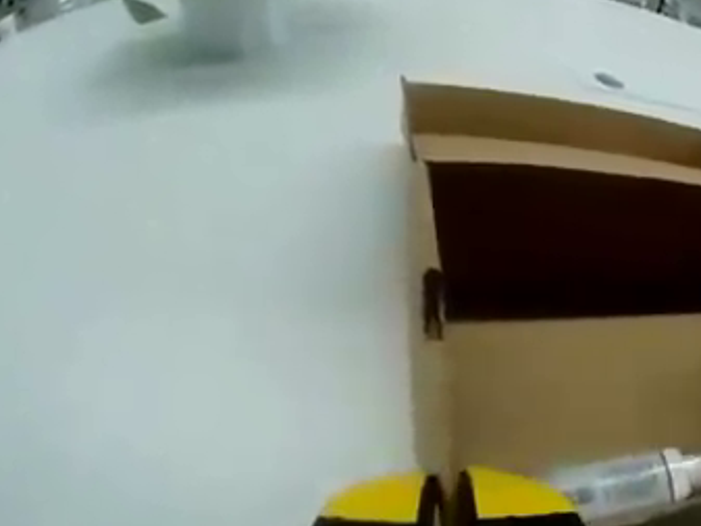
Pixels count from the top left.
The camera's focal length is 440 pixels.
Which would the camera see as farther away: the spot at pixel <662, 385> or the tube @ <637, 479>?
the spot at pixel <662, 385>
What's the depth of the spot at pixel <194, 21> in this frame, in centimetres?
46.5 cm
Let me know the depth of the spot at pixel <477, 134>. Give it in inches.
12.9 in
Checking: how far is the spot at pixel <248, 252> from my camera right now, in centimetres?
27.9 cm
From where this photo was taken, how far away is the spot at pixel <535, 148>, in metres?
0.318 m
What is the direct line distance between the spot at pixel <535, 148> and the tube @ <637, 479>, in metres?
0.258 m
